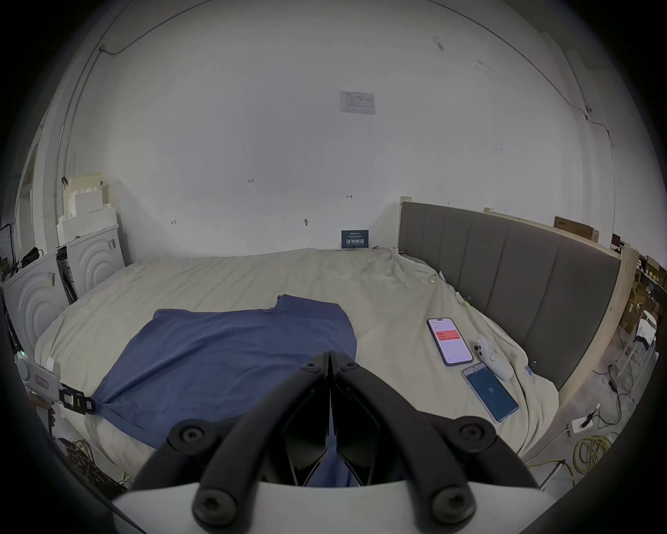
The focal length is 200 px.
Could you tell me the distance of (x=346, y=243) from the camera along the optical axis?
1.27 metres

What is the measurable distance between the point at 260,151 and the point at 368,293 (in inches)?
40.61

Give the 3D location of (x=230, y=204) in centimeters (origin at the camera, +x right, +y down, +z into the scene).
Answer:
(-65.4, -39.9, 110.0)

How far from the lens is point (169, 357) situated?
337mm

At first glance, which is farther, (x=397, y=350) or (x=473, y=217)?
(x=473, y=217)

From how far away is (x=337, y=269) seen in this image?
87.2 cm

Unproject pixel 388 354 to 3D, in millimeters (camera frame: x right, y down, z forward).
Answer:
(124, 194, 407)

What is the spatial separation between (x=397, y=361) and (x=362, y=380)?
37.4 centimetres

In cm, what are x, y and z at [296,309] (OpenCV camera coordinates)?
(-10.6, 11.9, 54.2)

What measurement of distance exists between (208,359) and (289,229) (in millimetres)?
944

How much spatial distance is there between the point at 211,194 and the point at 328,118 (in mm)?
877

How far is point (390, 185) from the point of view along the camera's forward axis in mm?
1160

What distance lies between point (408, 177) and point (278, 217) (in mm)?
878

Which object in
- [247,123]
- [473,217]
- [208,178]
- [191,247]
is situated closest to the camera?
[473,217]

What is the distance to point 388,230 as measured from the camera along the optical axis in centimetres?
126.1

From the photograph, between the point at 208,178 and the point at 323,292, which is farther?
the point at 208,178

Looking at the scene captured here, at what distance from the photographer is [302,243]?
123.7 centimetres

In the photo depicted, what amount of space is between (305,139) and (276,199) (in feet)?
1.34

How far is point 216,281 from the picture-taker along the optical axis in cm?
76.9

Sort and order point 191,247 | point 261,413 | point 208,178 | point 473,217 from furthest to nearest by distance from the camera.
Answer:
1. point 191,247
2. point 208,178
3. point 473,217
4. point 261,413

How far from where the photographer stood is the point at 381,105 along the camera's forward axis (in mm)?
964

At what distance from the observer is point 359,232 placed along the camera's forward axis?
1.25 metres

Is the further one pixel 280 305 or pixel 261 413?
pixel 280 305
